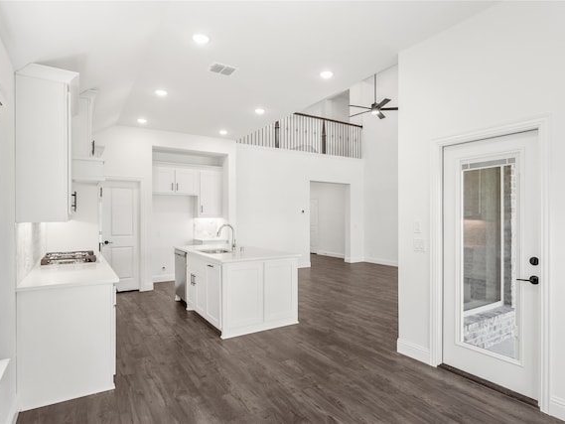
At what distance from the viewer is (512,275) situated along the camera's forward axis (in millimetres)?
2769

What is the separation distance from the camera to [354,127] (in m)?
10.4

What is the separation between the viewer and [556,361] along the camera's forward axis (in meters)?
2.39

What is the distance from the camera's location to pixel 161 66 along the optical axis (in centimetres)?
392

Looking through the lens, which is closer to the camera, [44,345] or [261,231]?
[44,345]

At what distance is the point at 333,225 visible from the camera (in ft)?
38.7

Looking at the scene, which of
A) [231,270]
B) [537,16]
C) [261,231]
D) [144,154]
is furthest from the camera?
[261,231]

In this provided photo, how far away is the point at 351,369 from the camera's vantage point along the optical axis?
10.5 ft

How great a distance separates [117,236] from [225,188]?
233 centimetres

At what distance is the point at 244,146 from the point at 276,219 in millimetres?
1983

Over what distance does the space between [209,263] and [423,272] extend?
255 centimetres

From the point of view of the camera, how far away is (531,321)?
102 inches

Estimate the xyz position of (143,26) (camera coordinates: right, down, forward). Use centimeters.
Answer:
(-116, -155, 296)

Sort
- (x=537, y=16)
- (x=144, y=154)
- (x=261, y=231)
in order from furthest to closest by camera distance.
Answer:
(x=261, y=231), (x=144, y=154), (x=537, y=16)

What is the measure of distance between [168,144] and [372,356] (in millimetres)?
5458

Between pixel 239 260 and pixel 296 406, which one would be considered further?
pixel 239 260

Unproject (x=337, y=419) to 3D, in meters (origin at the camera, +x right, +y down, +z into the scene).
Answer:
(0.38, 1.45, 2.43)

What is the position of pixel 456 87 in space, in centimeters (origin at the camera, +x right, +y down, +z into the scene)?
(156, -111, 308)

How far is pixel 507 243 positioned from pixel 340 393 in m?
1.83

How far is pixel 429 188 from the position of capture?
130 inches

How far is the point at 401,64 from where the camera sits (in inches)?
141

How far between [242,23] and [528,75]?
2.33 meters

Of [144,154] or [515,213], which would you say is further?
[144,154]
